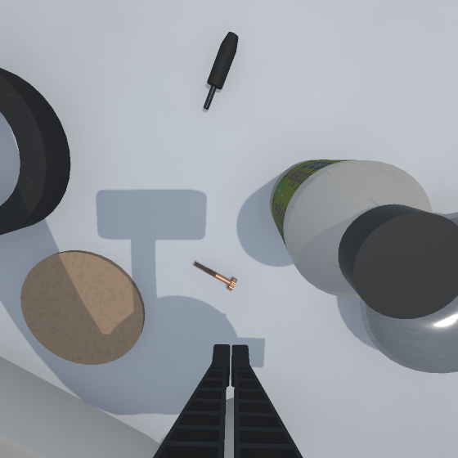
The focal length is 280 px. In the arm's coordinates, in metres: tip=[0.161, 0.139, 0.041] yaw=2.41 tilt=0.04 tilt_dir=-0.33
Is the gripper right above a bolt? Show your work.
Bolt: at (218, 276)
Going straight down, the gripper lands at: (234, 302)
Gap right in the image ≈ -0.011 m
Gap up in the image ≈ 0.023 m
Image right, in the arm's axes = (cos(yaw), sin(yaw)) = (cos(2.41), sin(2.41)) = (-0.744, 0.668)
Image up, in the arm's axes = (-sin(yaw), cos(yaw)) = (-0.668, -0.744)
Move = gap right × image right + gap up × image up = -0.011 × (-0.744, 0.668) + 0.023 × (-0.668, -0.744) = (-0.007, -0.024) m
Goal = tip + move = (0.161, 0.139) + (-0.007, -0.024) = (0.154, 0.115) m
Length of the move = √((-0.007)² + (-0.024)²) = 0.025 m
Lined up (within 0.02 m)? 0.025 ≥ 0.02, so no
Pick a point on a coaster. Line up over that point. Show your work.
Coaster: at (83, 307)
Going straight down, the gripper lands at: (234, 302)
Gap right in the image ≈ -0.114 m
Gap up in the image ≈ -0.007 m
Image right, in the arm's axes = (cos(yaw), sin(yaw)) = (cos(2.41), sin(2.41)) = (-0.744, 0.668)
Image up, in the arm's axes = (-sin(yaw), cos(yaw)) = (-0.668, -0.744)
Move = gap right × image right + gap up × image up = -0.114 × (-0.744, 0.668) + (-0.007) × (-0.668, -0.744) = (0.089, -0.071) m
Goal = tip + move = (0.161, 0.139) + (0.089, -0.071) = (0.250, 0.068) m
Length of the move = √(0.089² + (-0.071)²) = 0.114 m
Lined up before moving (within 0.02 m)? 0.114 ≥ 0.02, so no
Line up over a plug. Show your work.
Plug: at (222, 65)
Going straight down, the gripper lands at: (234, 302)
Gap right in the image ≈ -0.009 m
Gap up in the image ≈ 0.156 m
Image right, in the arm's axes = (cos(yaw), sin(yaw)) = (cos(2.41), sin(2.41)) = (-0.744, 0.668)
Image up, in the arm's axes = (-sin(yaw), cos(yaw)) = (-0.668, -0.744)
Move = gap right × image right + gap up × image up = -0.009 × (-0.744, 0.668) + 0.156 × (-0.668, -0.744) = (-0.098, -0.122) m
Goal = tip + move = (0.161, 0.139) + (-0.098, -0.122) = (0.063, 0.017) m
Length of the move = √((-0.098)² + (-0.122)²) = 0.156 m
Lined up before moving (within 0.02 m)? 0.156 ≥ 0.02, so no
